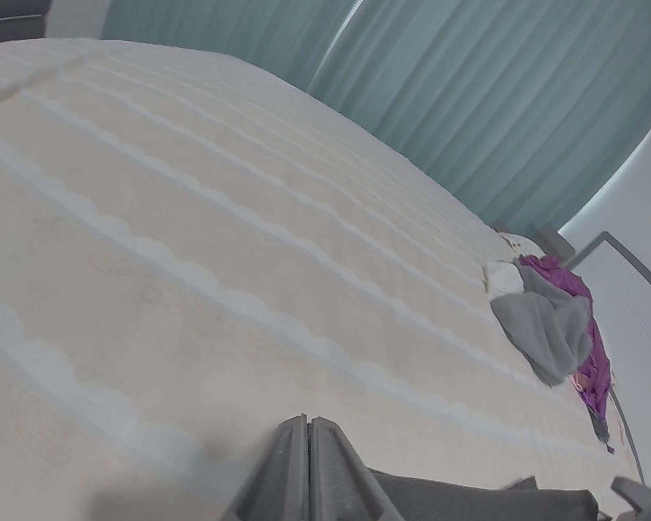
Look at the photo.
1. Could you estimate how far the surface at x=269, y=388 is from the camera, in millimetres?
It's 108 mm away.
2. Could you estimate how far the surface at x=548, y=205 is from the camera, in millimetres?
It's 1349 mm away.
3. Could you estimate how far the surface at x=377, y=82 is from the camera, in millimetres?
It's 1214 mm away.
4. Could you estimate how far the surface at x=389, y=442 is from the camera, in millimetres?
It's 117 mm away.
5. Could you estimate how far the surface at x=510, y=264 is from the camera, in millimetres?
It's 428 mm away.
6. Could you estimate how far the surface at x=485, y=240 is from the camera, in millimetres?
It's 765 mm away.
